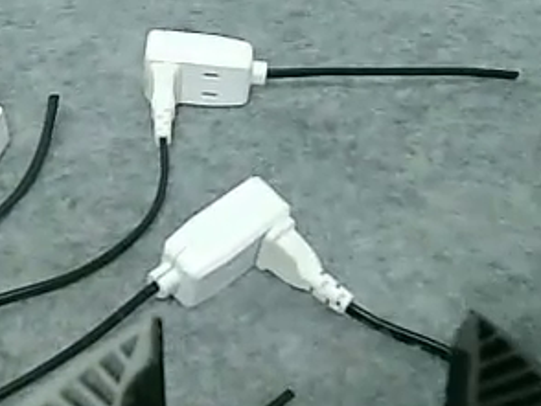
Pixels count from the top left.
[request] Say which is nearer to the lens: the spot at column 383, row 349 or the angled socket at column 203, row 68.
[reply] The spot at column 383, row 349 is nearer.
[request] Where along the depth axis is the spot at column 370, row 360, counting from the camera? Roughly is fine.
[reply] 26 centimeters or so.
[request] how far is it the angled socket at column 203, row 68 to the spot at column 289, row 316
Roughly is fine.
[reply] The distance is about 11 centimeters.
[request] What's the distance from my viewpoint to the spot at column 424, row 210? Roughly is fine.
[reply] I'd estimate 31 centimeters.
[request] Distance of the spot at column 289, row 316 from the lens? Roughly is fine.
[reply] 27 centimeters from the camera.
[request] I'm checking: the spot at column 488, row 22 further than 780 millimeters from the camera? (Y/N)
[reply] N
